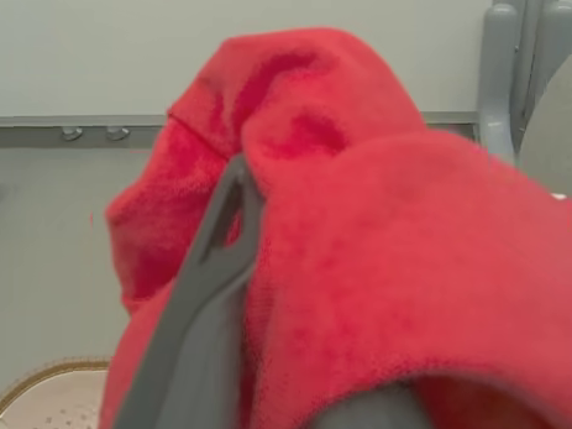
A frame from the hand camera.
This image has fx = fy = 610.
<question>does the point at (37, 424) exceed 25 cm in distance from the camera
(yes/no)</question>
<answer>yes</answer>
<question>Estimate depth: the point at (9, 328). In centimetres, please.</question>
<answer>74.9 cm</answer>
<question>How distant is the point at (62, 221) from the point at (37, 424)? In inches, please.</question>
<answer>15.7 in</answer>
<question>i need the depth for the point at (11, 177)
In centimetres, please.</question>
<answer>96.8 cm</answer>
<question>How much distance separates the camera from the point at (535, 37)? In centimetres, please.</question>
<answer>74.1 cm</answer>
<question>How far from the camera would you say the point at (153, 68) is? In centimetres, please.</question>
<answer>85.4 cm</answer>
